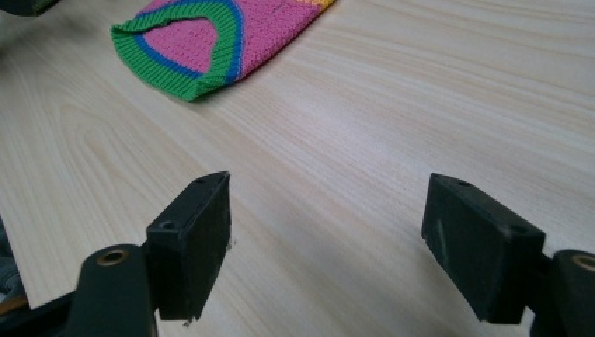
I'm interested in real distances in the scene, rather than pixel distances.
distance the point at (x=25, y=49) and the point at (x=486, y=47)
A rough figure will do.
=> 41 cm
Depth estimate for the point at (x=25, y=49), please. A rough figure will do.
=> 31 cm
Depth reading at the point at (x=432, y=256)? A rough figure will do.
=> 11 cm
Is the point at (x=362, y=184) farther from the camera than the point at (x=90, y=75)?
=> No
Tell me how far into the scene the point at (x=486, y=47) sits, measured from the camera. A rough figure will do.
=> 15 cm
